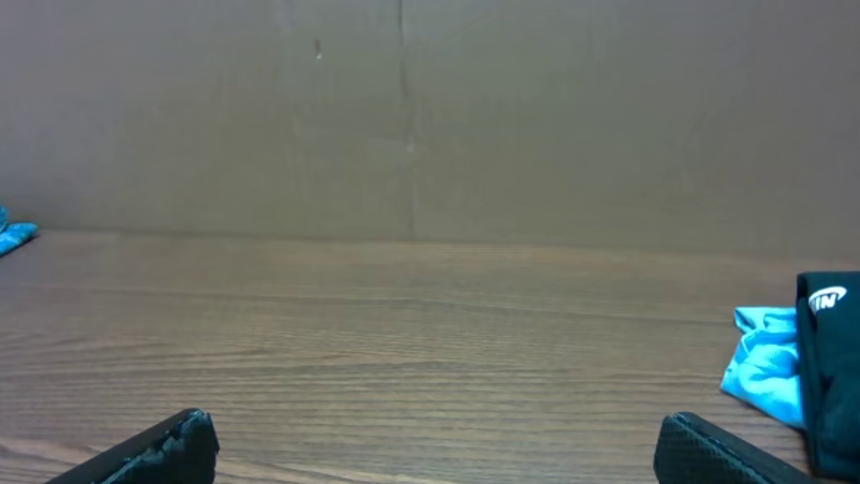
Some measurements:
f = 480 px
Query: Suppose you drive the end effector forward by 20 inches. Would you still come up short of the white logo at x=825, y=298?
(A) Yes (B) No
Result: (B)
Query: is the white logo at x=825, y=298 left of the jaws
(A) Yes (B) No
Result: (B)
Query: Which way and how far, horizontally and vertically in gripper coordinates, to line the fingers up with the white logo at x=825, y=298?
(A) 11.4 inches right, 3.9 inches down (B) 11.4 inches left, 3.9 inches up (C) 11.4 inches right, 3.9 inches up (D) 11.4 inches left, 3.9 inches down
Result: (A)
